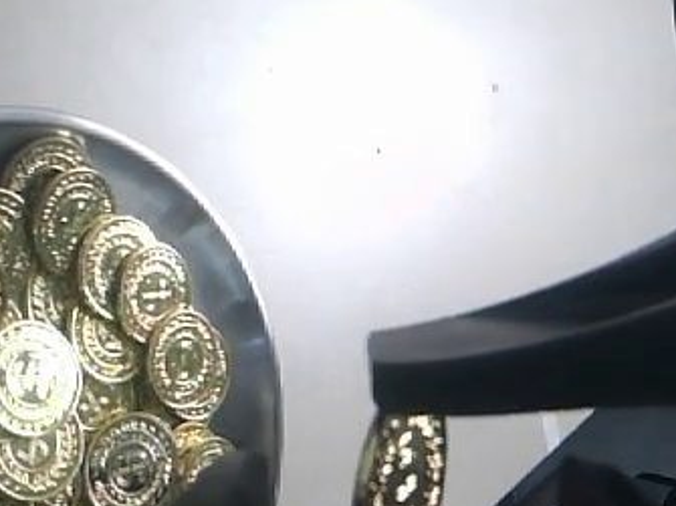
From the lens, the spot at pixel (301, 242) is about 0.421 m away.
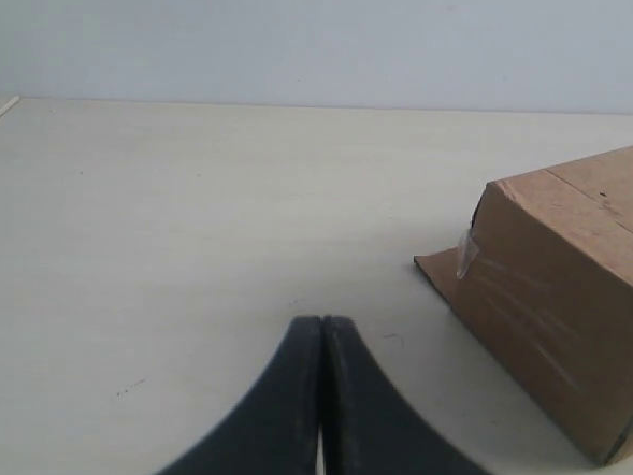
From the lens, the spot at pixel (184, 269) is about 0.409 m away.
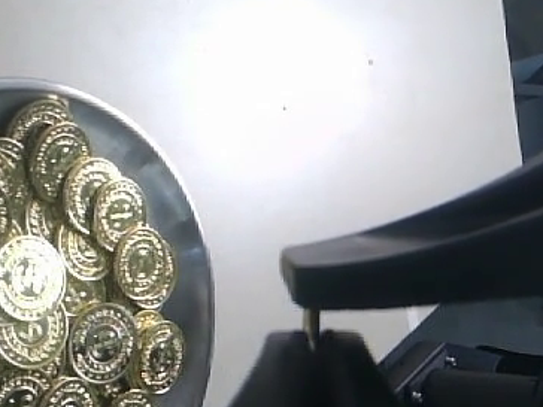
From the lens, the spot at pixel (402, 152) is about 0.619 m away.
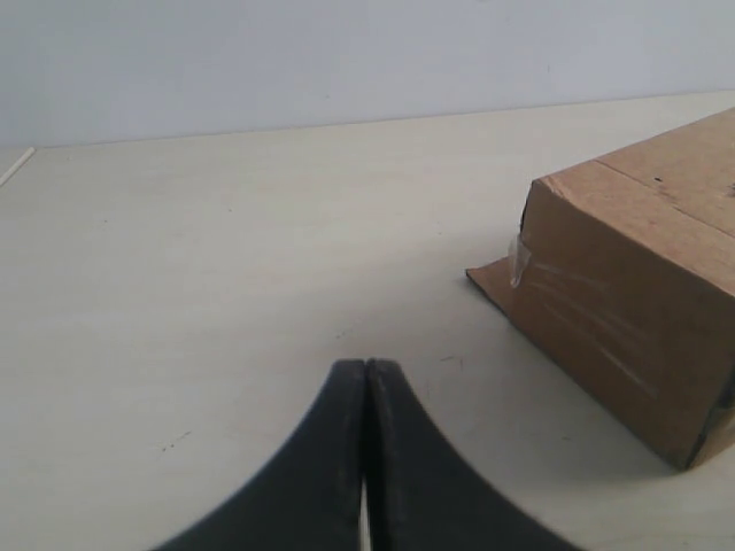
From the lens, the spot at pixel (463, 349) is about 0.359 m away.
